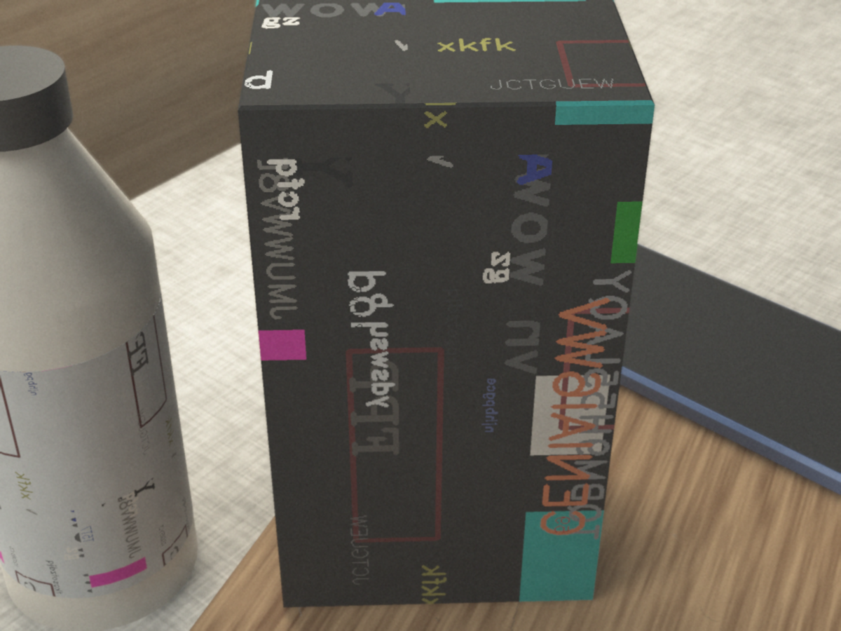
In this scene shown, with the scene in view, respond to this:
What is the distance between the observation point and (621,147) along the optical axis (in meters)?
0.290

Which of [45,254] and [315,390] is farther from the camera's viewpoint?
[315,390]

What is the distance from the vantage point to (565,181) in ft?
0.967

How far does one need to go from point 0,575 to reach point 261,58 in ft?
0.634

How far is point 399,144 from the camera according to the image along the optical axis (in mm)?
288

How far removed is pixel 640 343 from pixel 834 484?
8.9cm

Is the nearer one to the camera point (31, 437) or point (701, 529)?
point (31, 437)

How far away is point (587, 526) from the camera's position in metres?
0.363

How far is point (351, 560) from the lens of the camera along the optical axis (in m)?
0.369

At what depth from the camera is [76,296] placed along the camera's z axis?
1.020ft

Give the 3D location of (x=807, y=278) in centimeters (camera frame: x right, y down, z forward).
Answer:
(15.9, -1.5, 52.4)

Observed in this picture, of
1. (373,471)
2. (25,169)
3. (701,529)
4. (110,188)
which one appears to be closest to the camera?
(25,169)

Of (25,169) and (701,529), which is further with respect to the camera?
(701,529)

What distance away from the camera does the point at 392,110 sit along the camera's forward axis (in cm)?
28.2

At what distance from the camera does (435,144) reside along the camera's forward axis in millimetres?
288

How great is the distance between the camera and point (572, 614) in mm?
379

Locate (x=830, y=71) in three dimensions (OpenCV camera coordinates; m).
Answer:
(0.219, -0.131, 0.680)

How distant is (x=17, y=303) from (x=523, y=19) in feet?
0.468

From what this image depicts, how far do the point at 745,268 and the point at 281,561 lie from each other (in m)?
0.256

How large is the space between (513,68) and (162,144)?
1.351 feet

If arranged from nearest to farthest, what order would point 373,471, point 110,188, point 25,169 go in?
point 25,169 → point 110,188 → point 373,471

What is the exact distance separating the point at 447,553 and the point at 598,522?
0.044 metres

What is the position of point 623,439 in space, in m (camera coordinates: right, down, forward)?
(0.070, 0.043, 0.441)
